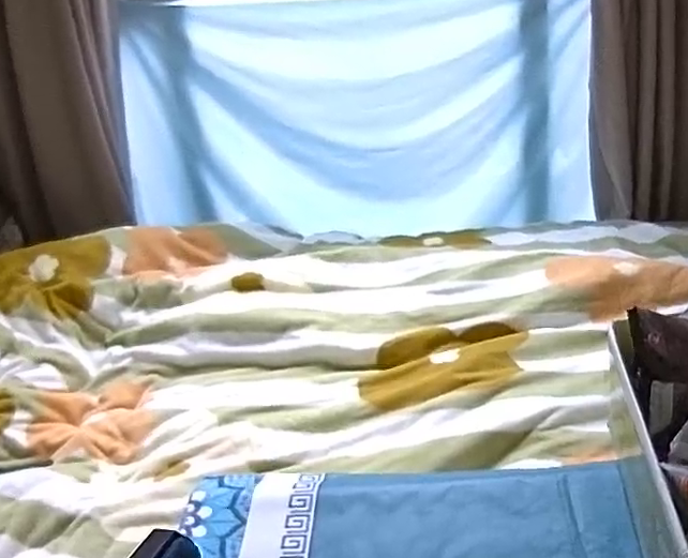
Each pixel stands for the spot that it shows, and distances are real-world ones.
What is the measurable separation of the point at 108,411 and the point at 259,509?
630mm

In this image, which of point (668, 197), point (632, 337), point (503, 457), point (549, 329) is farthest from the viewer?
point (668, 197)

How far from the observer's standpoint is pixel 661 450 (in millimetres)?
492

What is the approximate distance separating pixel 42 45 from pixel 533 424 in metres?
1.255

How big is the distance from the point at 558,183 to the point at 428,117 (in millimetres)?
371

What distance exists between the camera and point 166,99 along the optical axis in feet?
5.153

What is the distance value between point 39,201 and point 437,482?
129.9cm

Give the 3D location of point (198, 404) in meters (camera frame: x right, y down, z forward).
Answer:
(-0.253, 0.206, 1.097)

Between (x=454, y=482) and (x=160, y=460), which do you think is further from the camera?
(x=160, y=460)

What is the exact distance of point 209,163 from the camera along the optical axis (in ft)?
5.362

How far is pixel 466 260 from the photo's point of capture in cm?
135.4

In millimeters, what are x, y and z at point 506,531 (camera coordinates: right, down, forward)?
(134, 216, 520)

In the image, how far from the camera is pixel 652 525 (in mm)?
408

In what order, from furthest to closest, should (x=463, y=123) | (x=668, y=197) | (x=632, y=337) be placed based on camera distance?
(x=463, y=123) → (x=668, y=197) → (x=632, y=337)

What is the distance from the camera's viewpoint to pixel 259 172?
164.1 cm

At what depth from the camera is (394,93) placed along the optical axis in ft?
5.043

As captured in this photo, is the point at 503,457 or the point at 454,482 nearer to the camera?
the point at 454,482

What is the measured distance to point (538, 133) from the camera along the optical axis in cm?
154.4

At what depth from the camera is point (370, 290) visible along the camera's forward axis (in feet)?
4.297

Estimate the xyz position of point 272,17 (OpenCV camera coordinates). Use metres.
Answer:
(-0.189, -0.617, 1.478)

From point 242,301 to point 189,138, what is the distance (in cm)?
53.2

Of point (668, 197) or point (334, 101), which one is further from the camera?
point (334, 101)

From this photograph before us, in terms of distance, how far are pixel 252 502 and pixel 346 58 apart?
1169 millimetres
